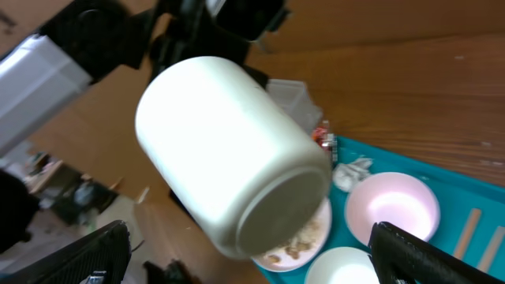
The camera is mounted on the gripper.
Prompt: Would rotating the camera to the left push the white bowl at 342,267 further from the centre of view?
Response: Yes.

Prompt: Where should a text box go to avoid covering the chopstick at 470,225, right or left?
Response: Left.

Prompt: If I tell the robot to shift its gripper rightward in the camera frame, will that help it reach the chopstick at 470,225?
Response: Yes.

